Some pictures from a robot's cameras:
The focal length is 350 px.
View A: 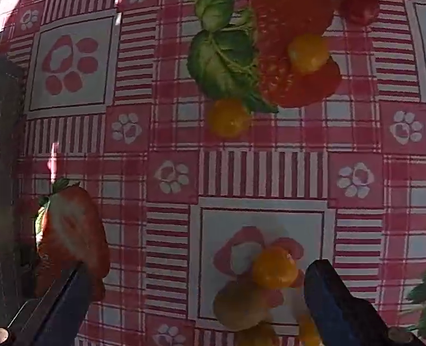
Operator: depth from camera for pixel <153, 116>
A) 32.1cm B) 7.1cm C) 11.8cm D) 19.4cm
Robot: D
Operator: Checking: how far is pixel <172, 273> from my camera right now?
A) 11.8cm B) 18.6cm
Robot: B
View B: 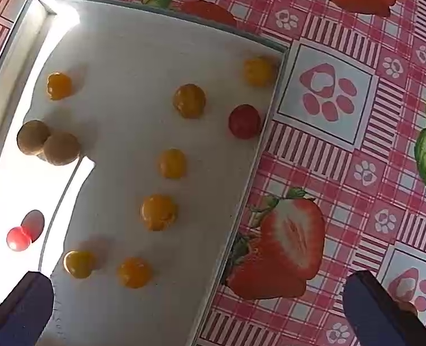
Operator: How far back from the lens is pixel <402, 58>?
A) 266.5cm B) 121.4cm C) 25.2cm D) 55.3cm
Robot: C
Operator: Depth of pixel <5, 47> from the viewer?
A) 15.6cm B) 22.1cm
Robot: B
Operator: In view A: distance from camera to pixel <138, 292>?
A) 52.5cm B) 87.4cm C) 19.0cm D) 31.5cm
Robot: C
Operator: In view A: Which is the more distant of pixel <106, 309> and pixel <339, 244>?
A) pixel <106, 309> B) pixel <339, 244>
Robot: A
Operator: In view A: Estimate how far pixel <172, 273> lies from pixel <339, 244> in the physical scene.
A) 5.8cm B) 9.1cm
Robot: B
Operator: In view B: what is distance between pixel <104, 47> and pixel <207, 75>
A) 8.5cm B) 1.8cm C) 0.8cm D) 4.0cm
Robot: A
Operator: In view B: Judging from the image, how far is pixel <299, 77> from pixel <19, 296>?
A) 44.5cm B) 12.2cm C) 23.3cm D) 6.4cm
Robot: C
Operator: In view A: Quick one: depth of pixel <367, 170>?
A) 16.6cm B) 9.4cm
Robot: A
